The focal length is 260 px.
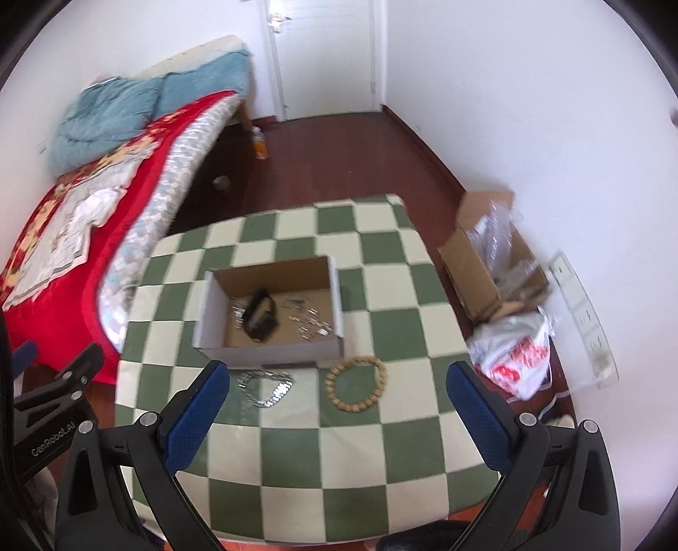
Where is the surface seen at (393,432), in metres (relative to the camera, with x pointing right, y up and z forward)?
(0.067, -0.171, 0.272)

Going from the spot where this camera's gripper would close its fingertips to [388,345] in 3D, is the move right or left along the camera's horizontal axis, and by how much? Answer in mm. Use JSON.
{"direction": "right", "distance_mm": 67}

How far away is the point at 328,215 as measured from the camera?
1.579ft

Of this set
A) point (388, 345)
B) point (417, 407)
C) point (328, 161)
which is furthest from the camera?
point (328, 161)

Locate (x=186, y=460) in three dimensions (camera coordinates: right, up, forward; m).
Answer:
(-0.051, -0.058, 0.062)

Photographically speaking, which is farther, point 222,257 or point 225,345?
point 222,257

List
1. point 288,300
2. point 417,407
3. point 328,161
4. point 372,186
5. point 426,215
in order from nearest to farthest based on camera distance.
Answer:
point 417,407
point 288,300
point 426,215
point 372,186
point 328,161

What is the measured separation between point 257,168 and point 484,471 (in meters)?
1.672

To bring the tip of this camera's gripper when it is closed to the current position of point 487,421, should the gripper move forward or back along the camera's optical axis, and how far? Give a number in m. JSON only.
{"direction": "back", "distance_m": 0.060}

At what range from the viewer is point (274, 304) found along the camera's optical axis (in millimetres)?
367

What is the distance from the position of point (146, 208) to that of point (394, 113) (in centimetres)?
193.5

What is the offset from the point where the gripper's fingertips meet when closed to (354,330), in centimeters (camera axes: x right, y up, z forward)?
(2.3, -2.1, 22.1)

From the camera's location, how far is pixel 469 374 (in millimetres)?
89

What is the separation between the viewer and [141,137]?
1.018 m

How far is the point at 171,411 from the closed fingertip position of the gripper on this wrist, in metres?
0.084

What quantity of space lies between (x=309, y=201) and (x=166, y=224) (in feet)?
2.403

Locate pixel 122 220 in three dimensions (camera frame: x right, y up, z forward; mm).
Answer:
(-560, 177, 493)

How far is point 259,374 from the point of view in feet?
1.050

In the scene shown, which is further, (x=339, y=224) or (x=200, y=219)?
(x=200, y=219)

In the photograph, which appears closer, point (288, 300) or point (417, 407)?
point (417, 407)

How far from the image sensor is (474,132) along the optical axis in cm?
86.4

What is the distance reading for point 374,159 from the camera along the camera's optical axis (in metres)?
1.400

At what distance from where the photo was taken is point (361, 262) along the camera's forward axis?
41.5 cm

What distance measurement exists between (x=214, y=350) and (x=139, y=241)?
43.9 cm

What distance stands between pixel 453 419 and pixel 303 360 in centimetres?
20.6

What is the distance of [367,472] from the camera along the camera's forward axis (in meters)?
0.246

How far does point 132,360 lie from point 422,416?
0.455m
